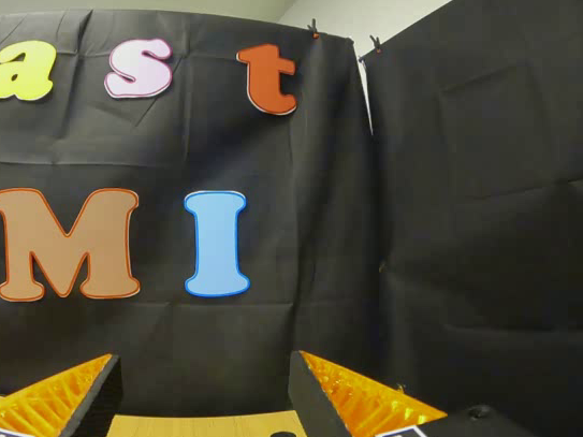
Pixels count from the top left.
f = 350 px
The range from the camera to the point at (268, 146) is 916 mm.
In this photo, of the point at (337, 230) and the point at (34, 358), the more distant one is the point at (337, 230).
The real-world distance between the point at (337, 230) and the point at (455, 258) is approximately 315 mm.
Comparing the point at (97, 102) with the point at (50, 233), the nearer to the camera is the point at (50, 233).
